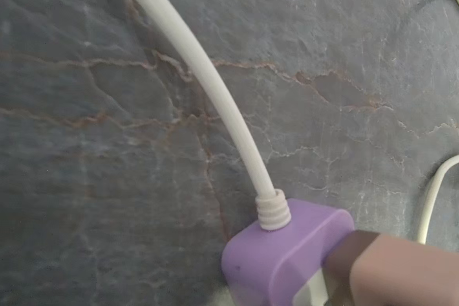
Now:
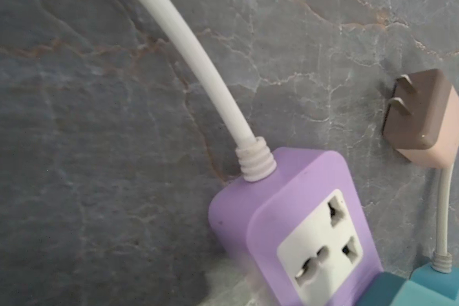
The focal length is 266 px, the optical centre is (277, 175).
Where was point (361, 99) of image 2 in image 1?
[354, 170]
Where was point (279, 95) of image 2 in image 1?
[287, 166]
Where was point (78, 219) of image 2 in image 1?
[92, 285]
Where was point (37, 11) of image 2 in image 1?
[90, 87]
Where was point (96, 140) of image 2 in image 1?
[121, 206]
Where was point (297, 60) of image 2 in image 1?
[304, 135]
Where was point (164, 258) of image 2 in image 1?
out of view
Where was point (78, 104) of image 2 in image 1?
[111, 171]
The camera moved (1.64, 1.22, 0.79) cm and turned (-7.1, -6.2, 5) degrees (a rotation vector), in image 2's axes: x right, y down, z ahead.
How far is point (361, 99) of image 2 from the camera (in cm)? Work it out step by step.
Match in image 1: (354, 170)
Lens distortion: small, but non-square pixels can throw off triangulation
Estimated depth ≈ 14.9 cm
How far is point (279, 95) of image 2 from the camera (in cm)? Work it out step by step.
Match in image 1: (287, 166)
Lens distortion: small, but non-square pixels can throw off triangulation
Estimated depth ≈ 11.8 cm
